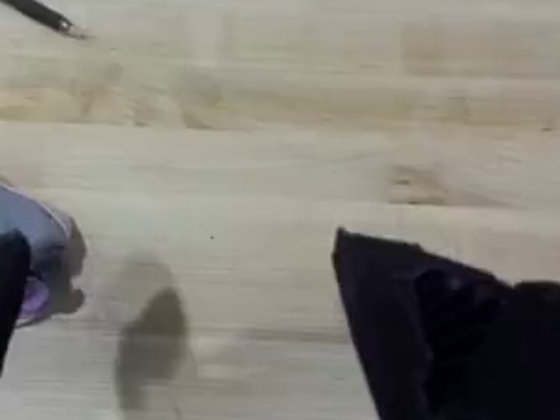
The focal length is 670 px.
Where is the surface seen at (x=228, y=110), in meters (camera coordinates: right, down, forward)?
(-0.035, -0.067, 0.452)

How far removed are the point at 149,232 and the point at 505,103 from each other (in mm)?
253

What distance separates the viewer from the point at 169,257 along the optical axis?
0.424 m

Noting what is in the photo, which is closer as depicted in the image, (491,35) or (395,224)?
(395,224)

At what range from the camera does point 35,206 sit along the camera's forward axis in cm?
37.8

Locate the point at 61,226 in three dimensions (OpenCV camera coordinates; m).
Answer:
(-0.131, 0.010, 0.390)

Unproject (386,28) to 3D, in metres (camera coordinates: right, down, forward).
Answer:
(0.072, -0.126, 0.481)

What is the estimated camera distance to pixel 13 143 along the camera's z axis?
1.404 feet

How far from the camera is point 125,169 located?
43.4 centimetres

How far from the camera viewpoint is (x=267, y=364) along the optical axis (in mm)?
418

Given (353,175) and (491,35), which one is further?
(491,35)

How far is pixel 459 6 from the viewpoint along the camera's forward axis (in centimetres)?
49.2

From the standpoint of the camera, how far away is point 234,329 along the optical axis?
1.377ft

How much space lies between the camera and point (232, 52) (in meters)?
0.463

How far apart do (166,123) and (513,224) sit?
9.19 inches

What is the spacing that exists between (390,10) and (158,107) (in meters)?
0.176

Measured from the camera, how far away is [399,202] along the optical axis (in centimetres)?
45.2

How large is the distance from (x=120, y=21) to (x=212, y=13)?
6.5cm

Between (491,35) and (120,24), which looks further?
(491,35)

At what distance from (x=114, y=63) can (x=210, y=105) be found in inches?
2.86

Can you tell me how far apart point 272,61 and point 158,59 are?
78 millimetres
